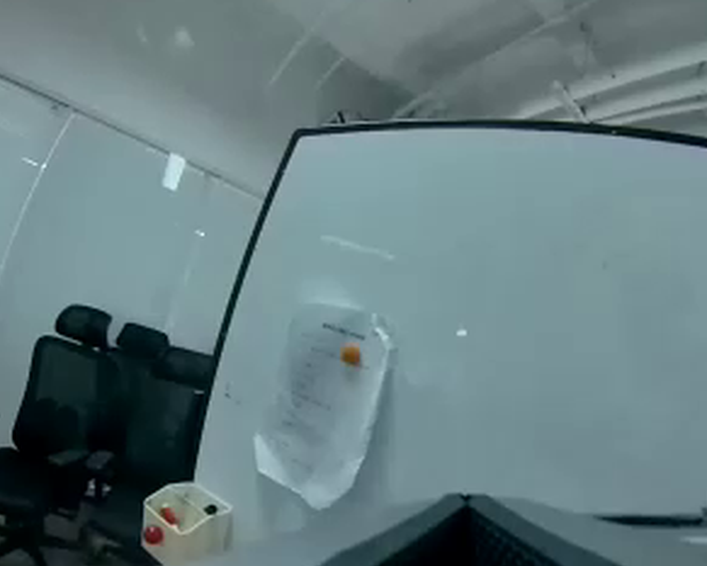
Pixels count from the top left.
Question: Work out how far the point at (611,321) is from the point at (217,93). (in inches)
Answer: 119.4

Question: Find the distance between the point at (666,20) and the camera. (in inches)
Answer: 53.4

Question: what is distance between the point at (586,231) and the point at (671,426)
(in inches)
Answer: 11.0

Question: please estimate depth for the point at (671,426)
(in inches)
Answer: 11.6

